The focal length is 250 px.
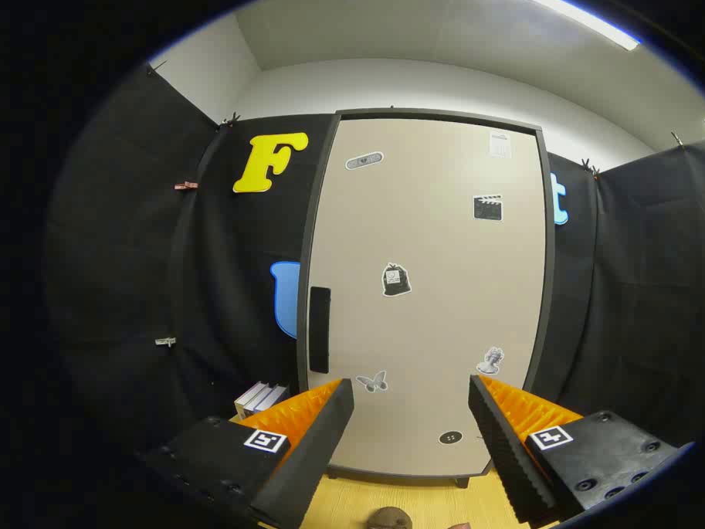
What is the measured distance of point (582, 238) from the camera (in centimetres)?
71.1

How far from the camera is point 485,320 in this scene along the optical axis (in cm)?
31.6

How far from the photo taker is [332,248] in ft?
1.266

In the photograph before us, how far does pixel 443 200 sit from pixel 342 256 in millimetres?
178

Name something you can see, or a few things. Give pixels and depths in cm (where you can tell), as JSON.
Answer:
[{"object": "yellow wooden floor", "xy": [413, 506]}, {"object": "shoe cabinet", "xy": [425, 294], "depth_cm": 34.4}, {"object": "long black handle", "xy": [320, 329], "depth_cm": 38.0}]

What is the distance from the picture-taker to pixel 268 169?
923mm

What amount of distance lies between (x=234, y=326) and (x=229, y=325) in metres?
0.024

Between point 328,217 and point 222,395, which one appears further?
point 222,395

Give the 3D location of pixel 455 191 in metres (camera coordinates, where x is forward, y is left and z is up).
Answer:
(0.342, -0.149, 0.129)

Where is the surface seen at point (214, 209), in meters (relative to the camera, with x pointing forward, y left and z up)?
(0.942, 0.601, 0.262)

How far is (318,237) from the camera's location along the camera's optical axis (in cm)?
39.3

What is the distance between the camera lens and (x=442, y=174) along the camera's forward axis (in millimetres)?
349

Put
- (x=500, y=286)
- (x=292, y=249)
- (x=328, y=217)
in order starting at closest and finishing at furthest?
(x=500, y=286) < (x=328, y=217) < (x=292, y=249)

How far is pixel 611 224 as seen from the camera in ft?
2.079

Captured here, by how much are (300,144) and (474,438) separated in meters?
1.158

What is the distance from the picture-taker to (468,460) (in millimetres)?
297

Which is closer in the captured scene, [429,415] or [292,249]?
[429,415]

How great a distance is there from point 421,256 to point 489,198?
147 millimetres
